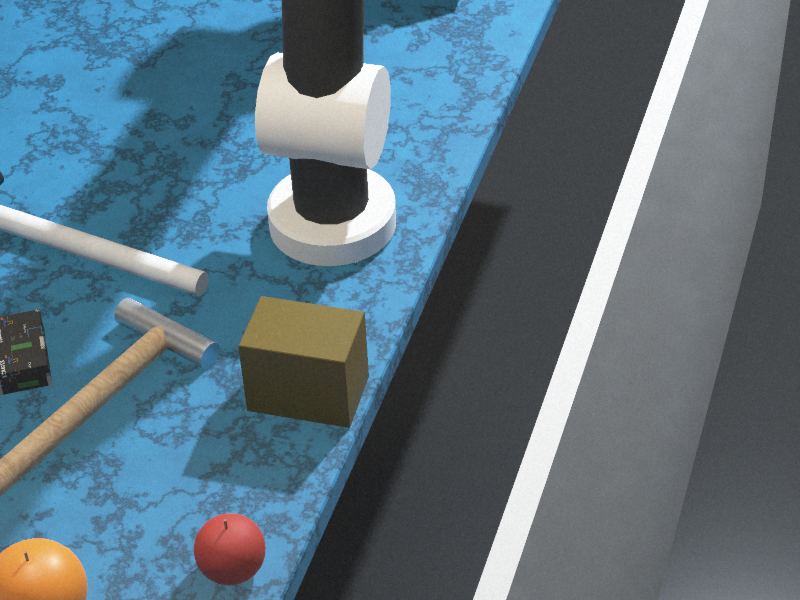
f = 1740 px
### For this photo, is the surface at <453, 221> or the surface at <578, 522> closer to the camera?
The surface at <578, 522>.

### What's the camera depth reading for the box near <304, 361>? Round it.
1.5 m.

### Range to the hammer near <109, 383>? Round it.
1.6 m.

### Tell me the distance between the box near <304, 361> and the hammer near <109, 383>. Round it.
0.2 m.

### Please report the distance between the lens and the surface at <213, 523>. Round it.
1.4 m.

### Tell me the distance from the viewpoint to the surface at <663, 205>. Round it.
1.5 m.

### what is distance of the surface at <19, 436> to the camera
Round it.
1.6 m.

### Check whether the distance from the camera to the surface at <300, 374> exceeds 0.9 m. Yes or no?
Yes.

